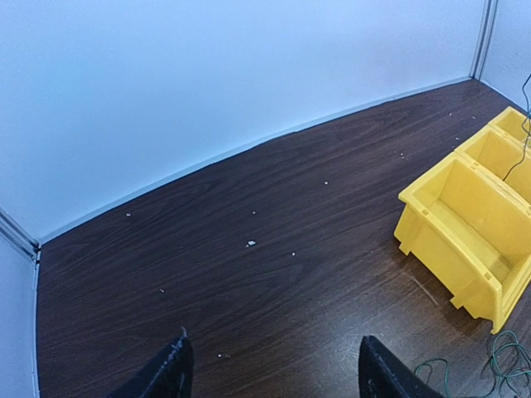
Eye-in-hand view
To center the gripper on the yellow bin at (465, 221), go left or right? I'd say right.
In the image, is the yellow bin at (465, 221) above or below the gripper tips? The yellow bin at (465, 221) appears above the gripper tips in the image.
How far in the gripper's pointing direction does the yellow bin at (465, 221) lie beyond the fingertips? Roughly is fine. Around 22 centimeters to go.
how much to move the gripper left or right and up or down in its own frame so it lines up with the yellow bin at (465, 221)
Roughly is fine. Move 26 centimeters right and 6 centimeters down.
